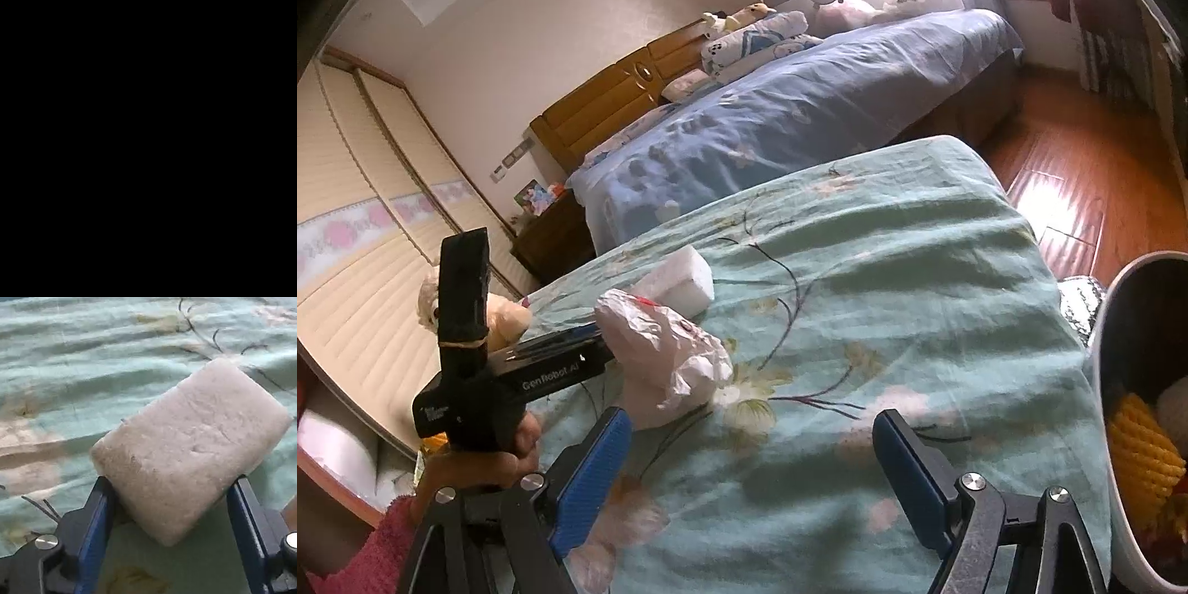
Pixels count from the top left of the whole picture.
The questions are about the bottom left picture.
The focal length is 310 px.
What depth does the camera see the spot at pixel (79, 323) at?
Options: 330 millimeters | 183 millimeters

183 millimeters

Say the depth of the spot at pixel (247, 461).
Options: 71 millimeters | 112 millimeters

112 millimeters

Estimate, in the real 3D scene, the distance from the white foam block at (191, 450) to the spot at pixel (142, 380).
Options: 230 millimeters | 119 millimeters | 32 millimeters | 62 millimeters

62 millimeters

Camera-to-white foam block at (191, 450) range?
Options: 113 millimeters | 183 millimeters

113 millimeters

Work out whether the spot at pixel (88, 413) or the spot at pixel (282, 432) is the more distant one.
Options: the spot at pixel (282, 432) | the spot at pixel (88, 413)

the spot at pixel (88, 413)

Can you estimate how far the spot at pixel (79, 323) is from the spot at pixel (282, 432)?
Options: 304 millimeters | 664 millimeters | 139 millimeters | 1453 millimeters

139 millimeters

